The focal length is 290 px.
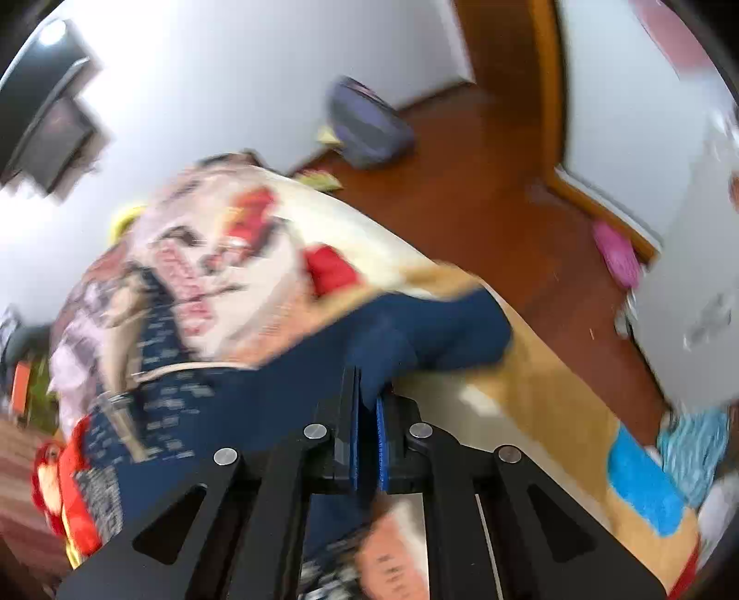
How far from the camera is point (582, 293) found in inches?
24.96

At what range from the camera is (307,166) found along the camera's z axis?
4.524 feet

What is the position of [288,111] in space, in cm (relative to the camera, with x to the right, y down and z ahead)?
(-34.6, -94.1, 111.2)

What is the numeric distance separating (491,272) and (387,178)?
25.19 inches

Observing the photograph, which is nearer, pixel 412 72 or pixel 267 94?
pixel 267 94

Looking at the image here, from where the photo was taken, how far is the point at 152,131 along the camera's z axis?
0.821m

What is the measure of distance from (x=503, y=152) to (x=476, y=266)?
659 mm

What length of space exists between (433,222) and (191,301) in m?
0.807

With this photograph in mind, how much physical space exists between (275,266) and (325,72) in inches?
50.91

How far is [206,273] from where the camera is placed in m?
0.415

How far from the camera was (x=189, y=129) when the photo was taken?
926mm

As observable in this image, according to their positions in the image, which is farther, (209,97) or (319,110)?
(319,110)

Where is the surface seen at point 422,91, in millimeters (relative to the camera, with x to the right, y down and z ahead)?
(373, -1294, 1331)

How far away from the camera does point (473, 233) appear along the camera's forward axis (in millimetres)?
856

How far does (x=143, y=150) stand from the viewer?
852 millimetres

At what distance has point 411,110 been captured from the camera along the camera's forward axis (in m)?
1.397

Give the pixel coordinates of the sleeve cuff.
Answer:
(444, 332)

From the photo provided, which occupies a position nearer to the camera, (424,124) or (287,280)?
(287,280)
